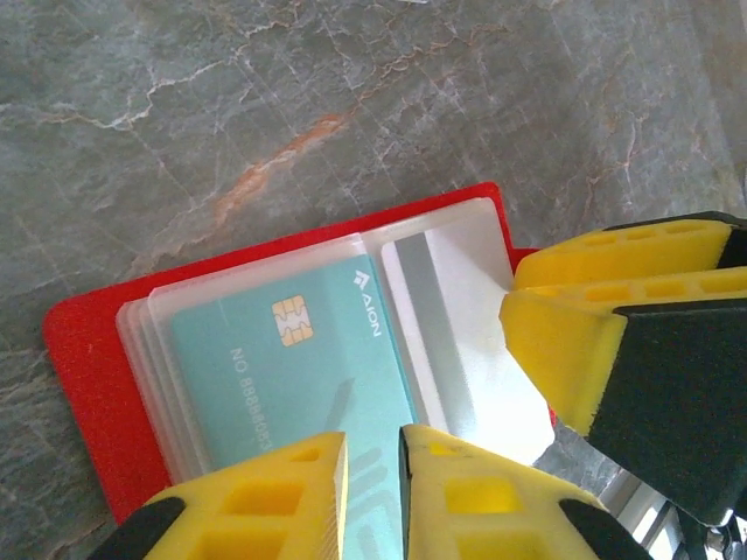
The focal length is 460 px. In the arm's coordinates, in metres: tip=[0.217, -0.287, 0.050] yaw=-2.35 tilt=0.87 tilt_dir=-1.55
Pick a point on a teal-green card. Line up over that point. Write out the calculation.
Teal-green card: at (280, 373)
Where the gripper would land: (313, 433)
Error right in the picture ≈ -0.008 m
Error up in the picture ≈ 0.015 m
Picture right, in the arm's axes = (cos(yaw), sin(yaw)) = (cos(-2.35), sin(-2.35)) = (-0.703, -0.711)
Picture up, in the arm's axes = (-sin(yaw), cos(yaw)) = (0.711, -0.703)
Move = error right × picture right + error up × picture up = -0.008 × (-0.703, -0.711) + 0.015 × (0.711, -0.703) = (0.016, -0.005) m
Goal = tip + move = (0.217, -0.287) + (0.016, -0.005) = (0.233, -0.292) m
Length of the move = √(0.016² + (-0.005)²) = 0.017 m
Already lined up (within 0.02 m)? 0.017 < 0.02, so yes
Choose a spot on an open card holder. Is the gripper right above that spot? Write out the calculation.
Open card holder: at (82, 350)
Where the gripper would land: (313, 433)
Error right in the picture ≈ -0.048 m
Error up in the picture ≈ 0.022 m
Picture right, in the arm's axes = (cos(yaw), sin(yaw)) = (cos(-2.35), sin(-2.35)) = (-0.703, -0.711)
Picture up, in the arm's axes = (-sin(yaw), cos(yaw)) = (0.711, -0.703)
Move = error right × picture right + error up × picture up = -0.048 × (-0.703, -0.711) + 0.022 × (0.711, -0.703) = (0.049, 0.019) m
Goal = tip + move = (0.217, -0.287) + (0.049, 0.019) = (0.266, -0.268) m
Length of the move = √(0.049² + 0.019²) = 0.053 m
Lined up (within 0.02 m)? 0.053 ≥ 0.02, so no
